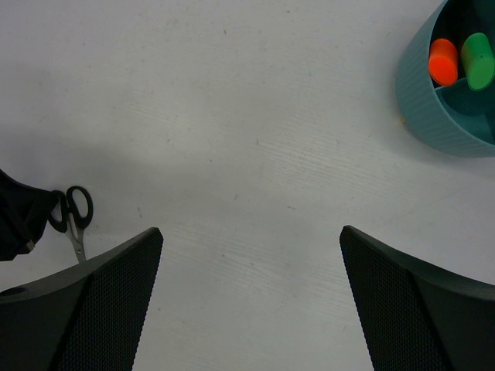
hand lateral shift for the teal organizer near (449, 117): right 15.2 centimeters
the green cap near (476, 54) lateral side: right
